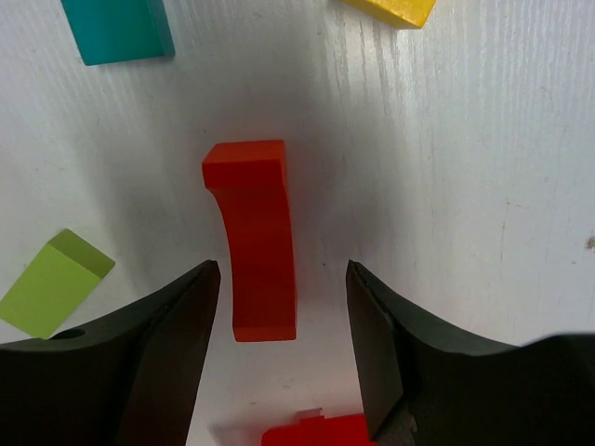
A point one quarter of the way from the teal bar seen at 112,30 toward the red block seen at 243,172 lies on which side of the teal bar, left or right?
right
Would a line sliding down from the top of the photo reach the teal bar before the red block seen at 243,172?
yes
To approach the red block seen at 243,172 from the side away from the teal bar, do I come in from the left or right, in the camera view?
right
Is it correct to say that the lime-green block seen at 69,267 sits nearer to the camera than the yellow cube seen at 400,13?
no
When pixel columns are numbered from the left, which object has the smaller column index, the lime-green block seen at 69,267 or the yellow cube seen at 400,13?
the lime-green block
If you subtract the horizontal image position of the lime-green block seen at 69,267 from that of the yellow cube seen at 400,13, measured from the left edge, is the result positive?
yes
